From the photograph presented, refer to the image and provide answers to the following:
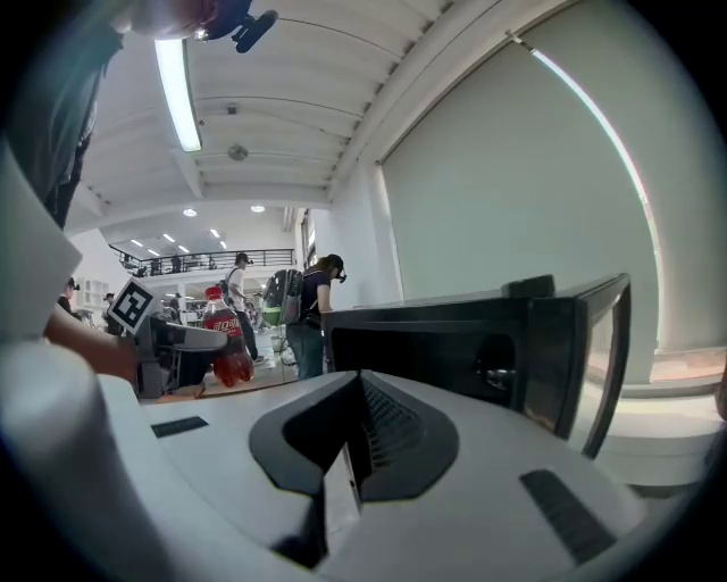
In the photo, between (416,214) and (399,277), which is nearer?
(416,214)

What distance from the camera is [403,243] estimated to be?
4.980 ft

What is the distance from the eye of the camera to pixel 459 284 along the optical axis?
1.077m

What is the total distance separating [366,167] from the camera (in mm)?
1570

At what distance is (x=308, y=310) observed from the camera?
3.998 ft

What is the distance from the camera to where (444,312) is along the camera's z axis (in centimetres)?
17.5

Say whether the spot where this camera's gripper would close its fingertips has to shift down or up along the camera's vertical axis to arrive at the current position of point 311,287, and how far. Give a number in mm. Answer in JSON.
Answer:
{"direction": "up", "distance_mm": 82}

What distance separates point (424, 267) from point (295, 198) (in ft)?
6.766

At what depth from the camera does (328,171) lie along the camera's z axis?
79.88 inches

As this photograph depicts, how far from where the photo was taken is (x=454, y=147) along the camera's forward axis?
883 millimetres

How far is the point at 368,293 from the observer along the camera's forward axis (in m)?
1.747

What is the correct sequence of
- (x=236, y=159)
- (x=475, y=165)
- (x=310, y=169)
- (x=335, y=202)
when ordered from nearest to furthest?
(x=475, y=165) → (x=236, y=159) → (x=310, y=169) → (x=335, y=202)

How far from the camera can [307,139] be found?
1.441 m

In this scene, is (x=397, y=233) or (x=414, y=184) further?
(x=397, y=233)

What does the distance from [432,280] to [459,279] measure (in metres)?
0.241

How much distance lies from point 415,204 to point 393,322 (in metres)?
1.390

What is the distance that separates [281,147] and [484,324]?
2324 millimetres

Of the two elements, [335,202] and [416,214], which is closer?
[416,214]

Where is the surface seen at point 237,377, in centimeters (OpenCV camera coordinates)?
(-18.0, 12.4, 19.8)

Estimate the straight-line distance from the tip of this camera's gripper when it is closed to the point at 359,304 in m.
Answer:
1.844

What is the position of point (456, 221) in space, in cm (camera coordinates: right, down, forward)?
(61.8, -46.7, 102.4)

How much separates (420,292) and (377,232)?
0.677 m

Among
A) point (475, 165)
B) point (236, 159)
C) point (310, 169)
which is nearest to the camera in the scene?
point (475, 165)

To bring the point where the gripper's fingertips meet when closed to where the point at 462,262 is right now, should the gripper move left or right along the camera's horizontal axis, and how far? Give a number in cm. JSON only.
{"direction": "right", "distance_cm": 65.8}

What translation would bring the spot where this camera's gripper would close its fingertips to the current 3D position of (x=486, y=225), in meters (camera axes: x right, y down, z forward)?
(0.728, -0.436, 0.740)

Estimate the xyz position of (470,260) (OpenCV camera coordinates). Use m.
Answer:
(0.679, -0.190, 0.980)

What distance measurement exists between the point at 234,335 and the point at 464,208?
1.266 m
